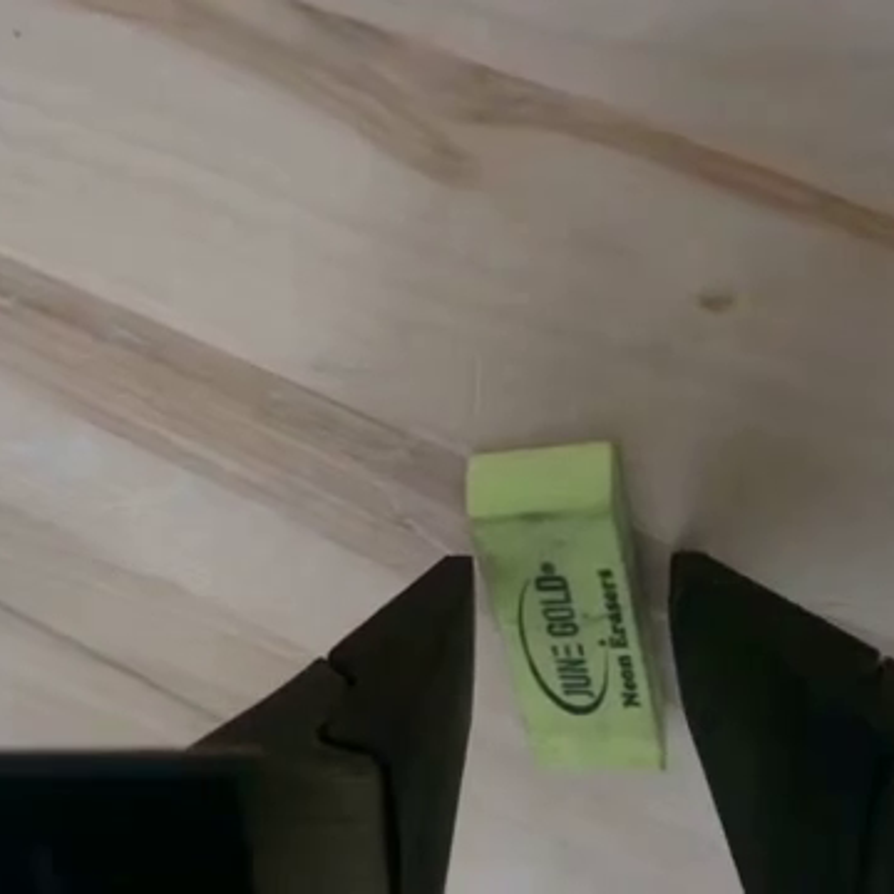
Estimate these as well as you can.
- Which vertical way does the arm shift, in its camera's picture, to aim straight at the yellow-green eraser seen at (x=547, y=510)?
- Up
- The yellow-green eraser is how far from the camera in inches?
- ~3.7 in
